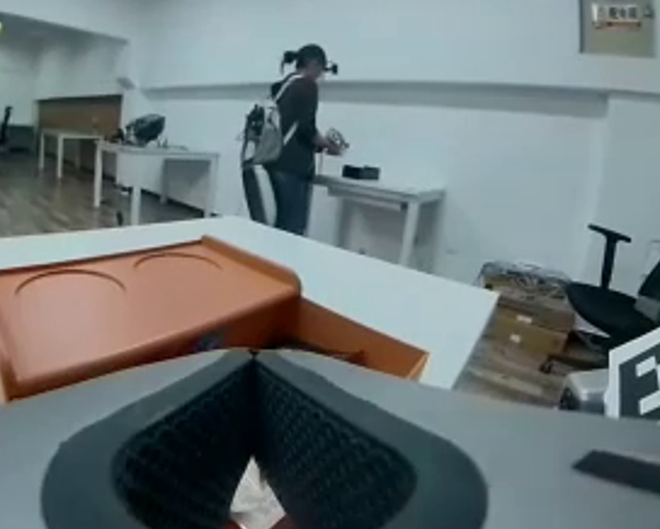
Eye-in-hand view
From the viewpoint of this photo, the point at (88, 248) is 0.5 m away.
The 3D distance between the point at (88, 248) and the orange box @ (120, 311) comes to 0.4 m.
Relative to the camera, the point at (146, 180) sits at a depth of 4.2 m.
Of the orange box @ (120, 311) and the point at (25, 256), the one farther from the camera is the point at (25, 256).
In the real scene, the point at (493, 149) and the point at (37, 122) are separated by 6.3 m, point to point.
